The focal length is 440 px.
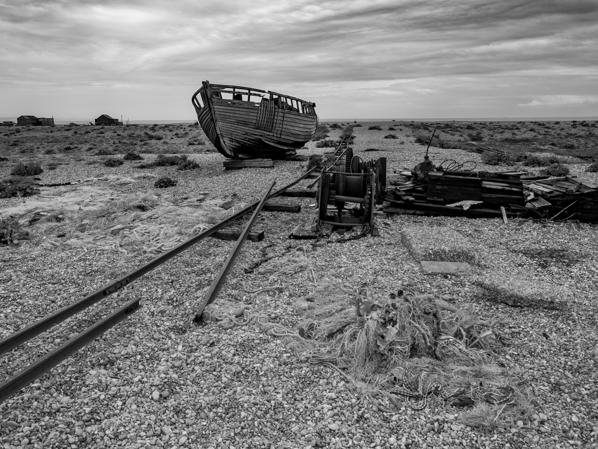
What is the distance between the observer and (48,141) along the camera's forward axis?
41070mm

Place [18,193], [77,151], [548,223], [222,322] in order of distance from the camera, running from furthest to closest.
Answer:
[77,151]
[18,193]
[548,223]
[222,322]

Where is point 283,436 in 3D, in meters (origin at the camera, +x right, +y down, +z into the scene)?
(-0.14, 1.78, 3.72)

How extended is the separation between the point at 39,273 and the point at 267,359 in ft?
15.7

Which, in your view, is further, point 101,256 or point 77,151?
point 77,151

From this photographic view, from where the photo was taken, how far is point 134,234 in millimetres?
9381

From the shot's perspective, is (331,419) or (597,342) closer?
(331,419)

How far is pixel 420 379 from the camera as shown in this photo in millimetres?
4407

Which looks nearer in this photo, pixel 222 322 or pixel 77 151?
pixel 222 322

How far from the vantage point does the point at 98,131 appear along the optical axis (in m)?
56.6

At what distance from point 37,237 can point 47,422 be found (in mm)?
6887

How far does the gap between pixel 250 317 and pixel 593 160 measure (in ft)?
84.3

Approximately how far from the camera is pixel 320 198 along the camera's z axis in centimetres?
995

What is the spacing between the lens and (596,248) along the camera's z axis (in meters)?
9.03

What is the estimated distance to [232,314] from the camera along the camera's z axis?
18.7 feet

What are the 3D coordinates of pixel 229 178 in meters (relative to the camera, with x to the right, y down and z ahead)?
(-2.89, -1.91, 17.84)

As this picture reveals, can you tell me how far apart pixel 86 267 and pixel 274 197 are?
6352 mm

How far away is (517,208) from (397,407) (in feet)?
29.1

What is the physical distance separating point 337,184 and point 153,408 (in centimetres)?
705

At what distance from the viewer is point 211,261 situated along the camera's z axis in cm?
792

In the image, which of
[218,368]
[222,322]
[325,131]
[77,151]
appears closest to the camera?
[218,368]

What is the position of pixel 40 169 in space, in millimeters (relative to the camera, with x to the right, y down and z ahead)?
(-12422, -2655, 20368)

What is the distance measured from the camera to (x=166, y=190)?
15406mm
